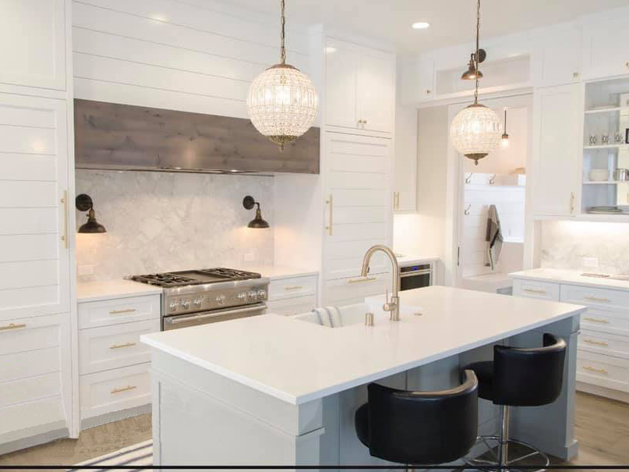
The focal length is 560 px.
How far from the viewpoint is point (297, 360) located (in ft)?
6.35

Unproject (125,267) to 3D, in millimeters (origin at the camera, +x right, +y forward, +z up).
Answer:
(-1297, 3815, -220)

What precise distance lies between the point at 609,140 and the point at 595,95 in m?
0.36

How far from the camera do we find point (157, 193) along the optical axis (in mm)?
3962

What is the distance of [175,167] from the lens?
11.5 ft

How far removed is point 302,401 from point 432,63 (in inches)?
164

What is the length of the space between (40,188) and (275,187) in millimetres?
2110

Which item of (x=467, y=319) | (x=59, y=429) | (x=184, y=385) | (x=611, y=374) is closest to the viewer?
(x=184, y=385)

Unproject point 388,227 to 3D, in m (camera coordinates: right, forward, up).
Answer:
(0.65, 4.87, 0.07)

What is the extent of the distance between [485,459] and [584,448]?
581 mm

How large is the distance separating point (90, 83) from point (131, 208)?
95 cm

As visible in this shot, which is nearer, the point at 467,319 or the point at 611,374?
the point at 467,319

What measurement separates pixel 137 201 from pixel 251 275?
0.94 m

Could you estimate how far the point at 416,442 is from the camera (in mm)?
1871

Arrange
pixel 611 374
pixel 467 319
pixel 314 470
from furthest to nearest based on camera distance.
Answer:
pixel 611 374, pixel 467 319, pixel 314 470

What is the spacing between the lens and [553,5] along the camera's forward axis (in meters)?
1.35

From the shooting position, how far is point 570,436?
3.06m

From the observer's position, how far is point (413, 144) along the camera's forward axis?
546 centimetres

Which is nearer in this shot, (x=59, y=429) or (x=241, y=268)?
(x=59, y=429)

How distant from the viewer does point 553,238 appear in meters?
4.69

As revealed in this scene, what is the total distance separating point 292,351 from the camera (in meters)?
2.04

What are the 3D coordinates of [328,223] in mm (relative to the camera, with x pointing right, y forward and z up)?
(110, 4368, 98)

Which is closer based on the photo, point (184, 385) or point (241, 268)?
point (184, 385)
